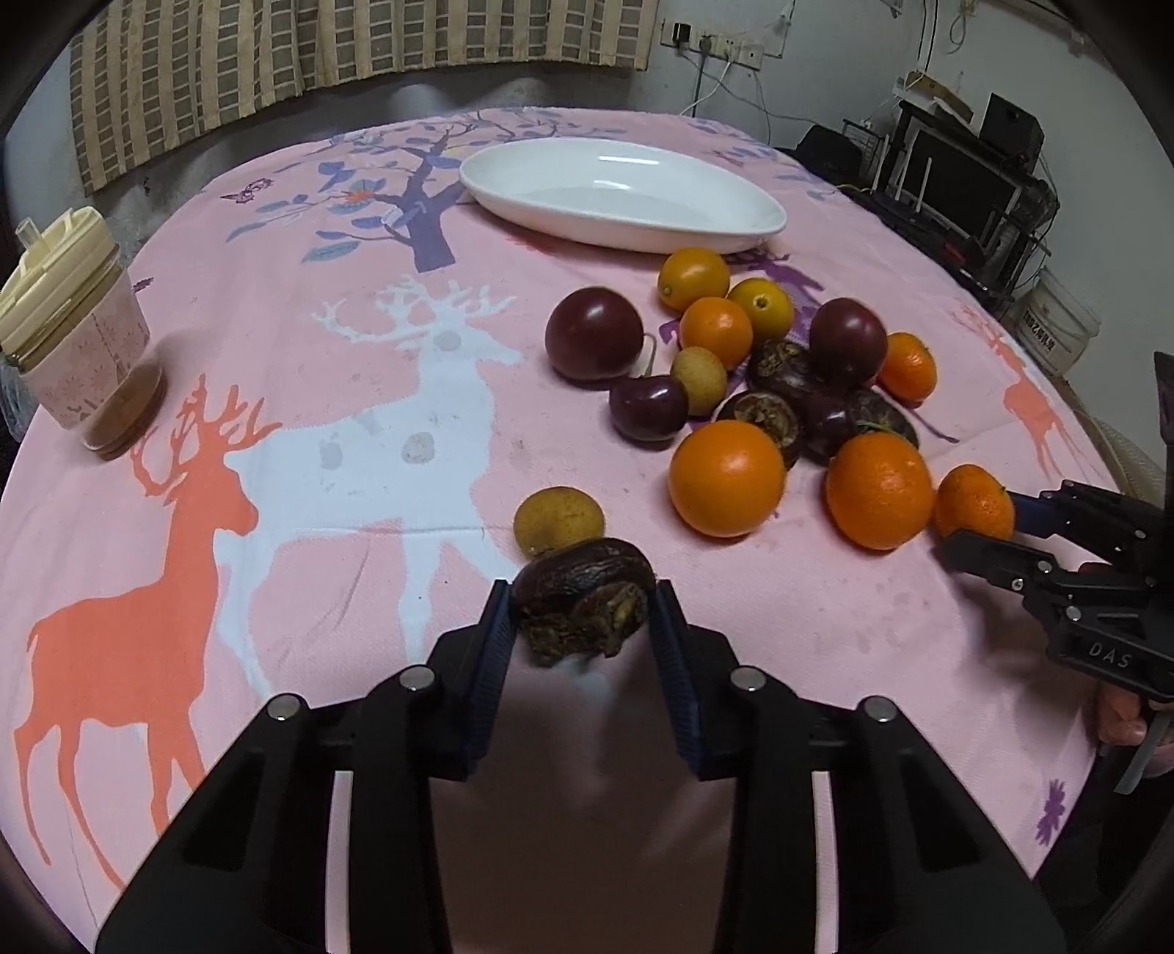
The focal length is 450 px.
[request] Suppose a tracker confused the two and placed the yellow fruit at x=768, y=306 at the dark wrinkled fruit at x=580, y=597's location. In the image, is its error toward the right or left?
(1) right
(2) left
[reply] 2
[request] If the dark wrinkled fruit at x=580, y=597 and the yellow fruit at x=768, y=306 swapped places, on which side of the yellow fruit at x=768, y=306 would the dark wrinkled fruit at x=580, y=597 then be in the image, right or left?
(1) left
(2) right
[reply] 2
